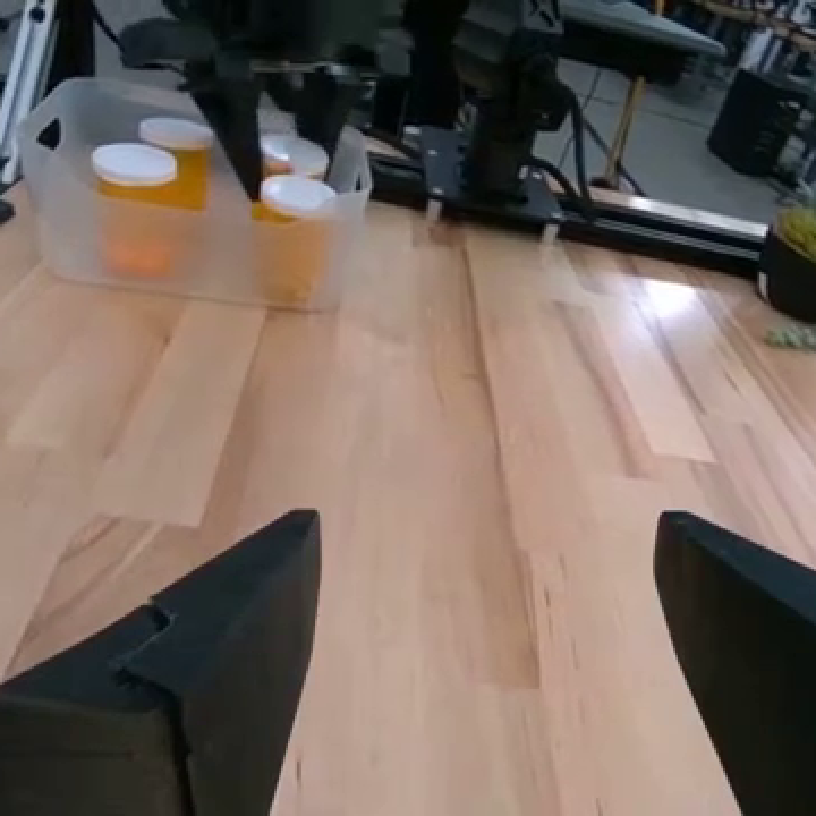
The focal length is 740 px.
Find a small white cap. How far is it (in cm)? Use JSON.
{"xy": [293, 196], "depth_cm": 42.9}
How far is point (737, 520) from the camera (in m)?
0.390
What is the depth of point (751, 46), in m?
4.574
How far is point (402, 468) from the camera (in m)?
0.365
